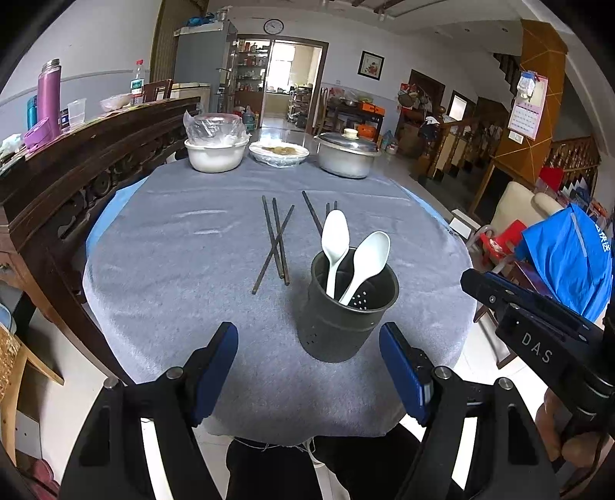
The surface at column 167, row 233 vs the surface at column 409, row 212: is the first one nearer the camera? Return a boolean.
true
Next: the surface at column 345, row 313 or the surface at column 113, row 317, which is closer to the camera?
surface at column 345, row 313
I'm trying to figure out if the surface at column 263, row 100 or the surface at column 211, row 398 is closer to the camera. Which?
surface at column 211, row 398
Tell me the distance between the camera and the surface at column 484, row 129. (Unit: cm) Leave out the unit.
239.9
